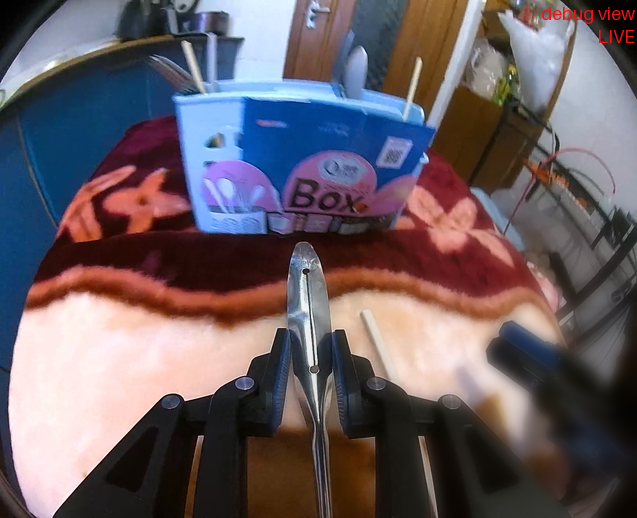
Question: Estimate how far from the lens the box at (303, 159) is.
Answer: It's roughly 13.5 centimetres from the lens.

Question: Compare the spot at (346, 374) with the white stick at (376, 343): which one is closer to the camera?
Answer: the spot at (346, 374)

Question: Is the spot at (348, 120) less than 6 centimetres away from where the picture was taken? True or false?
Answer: false

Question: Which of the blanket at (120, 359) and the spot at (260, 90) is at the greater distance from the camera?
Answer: The spot at (260, 90) lies farther out.

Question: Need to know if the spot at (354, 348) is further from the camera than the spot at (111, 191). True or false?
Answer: false

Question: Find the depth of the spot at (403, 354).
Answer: I'd estimate 14.5 centimetres.

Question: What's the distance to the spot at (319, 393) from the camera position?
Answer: The camera is 10.5 centimetres from the spot at (319, 393).

